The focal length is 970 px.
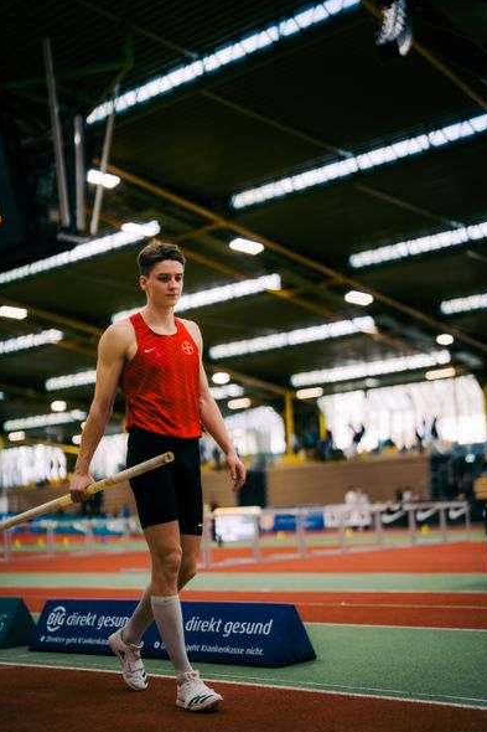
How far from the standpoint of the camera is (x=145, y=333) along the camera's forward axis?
479cm

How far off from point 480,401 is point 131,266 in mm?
20912

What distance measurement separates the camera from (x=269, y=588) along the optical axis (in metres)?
12.3

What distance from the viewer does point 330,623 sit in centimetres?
773

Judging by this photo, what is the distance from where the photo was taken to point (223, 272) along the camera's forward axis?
30117 mm

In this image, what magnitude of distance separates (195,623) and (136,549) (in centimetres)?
2220

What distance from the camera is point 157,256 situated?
4.80 m

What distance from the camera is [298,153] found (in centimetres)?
2193

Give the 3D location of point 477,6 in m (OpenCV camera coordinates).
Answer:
(2.78, -4.26, 11.49)

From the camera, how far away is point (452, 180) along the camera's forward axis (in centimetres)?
2323

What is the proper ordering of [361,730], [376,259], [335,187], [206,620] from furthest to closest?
1. [376,259]
2. [335,187]
3. [206,620]
4. [361,730]

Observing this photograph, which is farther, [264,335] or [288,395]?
[288,395]

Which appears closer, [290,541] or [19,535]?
[290,541]

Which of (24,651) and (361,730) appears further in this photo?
(24,651)

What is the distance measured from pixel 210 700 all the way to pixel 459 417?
4188 cm

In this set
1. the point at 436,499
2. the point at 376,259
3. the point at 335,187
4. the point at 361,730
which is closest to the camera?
the point at 361,730

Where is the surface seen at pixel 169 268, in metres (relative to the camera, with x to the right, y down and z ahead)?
(-0.37, -0.48, 4.81)

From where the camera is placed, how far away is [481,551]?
17.4 m

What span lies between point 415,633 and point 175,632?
110 inches

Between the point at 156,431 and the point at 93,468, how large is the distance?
52.2 metres

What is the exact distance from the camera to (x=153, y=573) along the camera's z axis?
15.2 ft

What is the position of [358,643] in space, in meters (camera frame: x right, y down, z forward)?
(0.77, 1.86, 6.49)

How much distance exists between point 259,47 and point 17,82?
165 inches
